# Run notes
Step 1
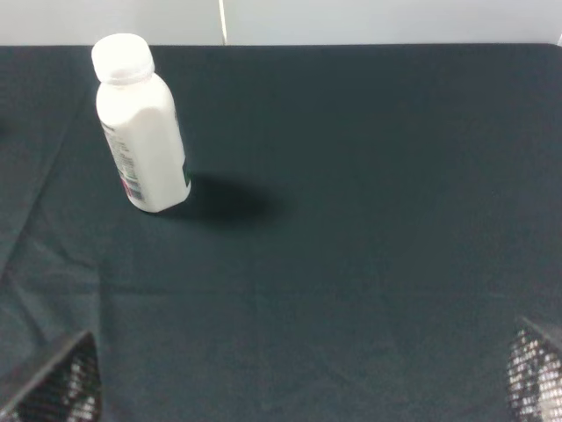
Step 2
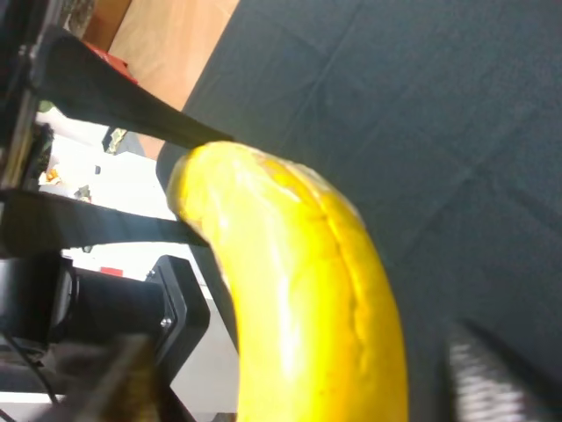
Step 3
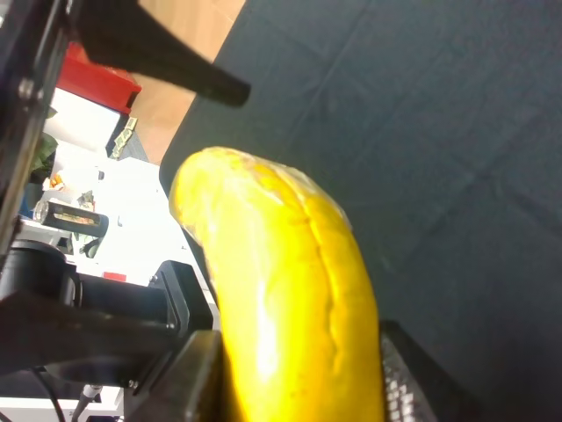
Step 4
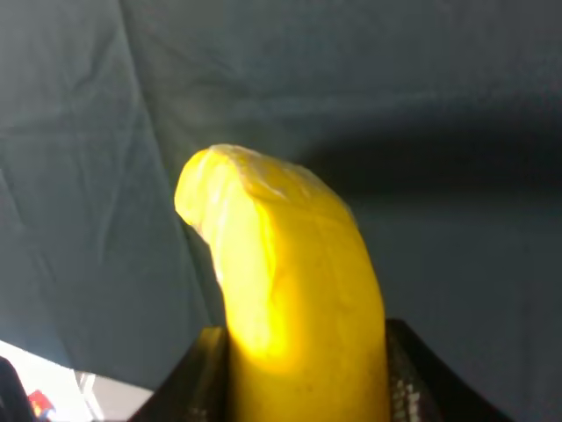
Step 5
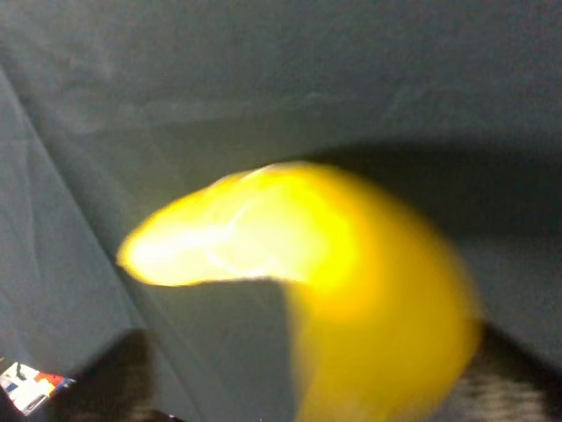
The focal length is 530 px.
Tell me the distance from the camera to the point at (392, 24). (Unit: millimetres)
147 mm
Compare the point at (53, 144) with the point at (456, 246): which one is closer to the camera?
the point at (456, 246)
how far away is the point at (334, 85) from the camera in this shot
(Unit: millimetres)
166 mm
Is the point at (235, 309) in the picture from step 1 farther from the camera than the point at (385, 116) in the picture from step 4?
yes
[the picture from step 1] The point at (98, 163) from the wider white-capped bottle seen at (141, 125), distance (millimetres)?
139 mm
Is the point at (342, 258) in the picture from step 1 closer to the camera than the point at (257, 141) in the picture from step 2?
yes
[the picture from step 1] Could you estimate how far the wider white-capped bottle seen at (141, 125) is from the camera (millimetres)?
410 mm
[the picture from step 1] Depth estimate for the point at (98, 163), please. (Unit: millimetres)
527 mm
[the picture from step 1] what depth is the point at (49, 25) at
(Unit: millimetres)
678 mm
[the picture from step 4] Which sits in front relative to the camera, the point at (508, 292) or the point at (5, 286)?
the point at (508, 292)
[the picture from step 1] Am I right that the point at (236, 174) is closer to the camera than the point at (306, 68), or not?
yes
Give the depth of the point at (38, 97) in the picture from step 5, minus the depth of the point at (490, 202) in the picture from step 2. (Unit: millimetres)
-68 mm
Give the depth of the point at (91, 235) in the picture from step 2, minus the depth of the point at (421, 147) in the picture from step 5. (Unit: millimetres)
41 mm
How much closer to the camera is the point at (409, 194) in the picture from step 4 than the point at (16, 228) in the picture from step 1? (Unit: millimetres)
229 mm
